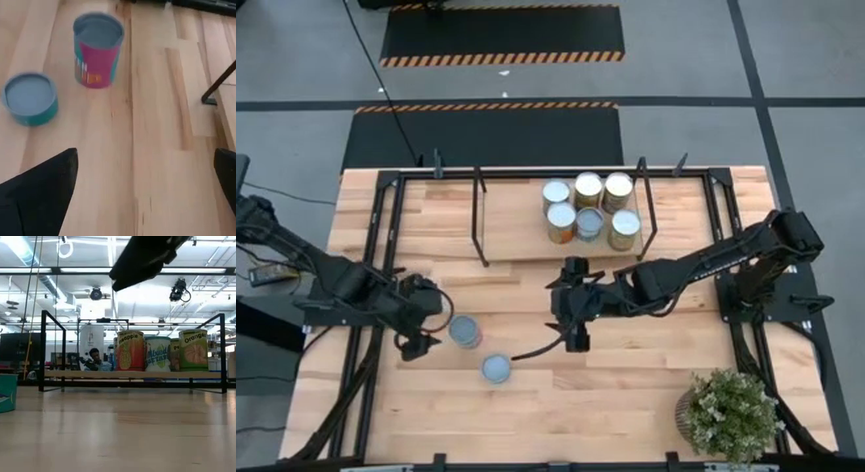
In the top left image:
Which way is the flat teal can at (31, 98) from the fingertips, left or right, and how far (centimeters)?
left: 13.4 centimetres

how much further does the gripper need to advance to be level with the flat teal can at (31, 98)
In centimeters, please.
16.2 centimetres

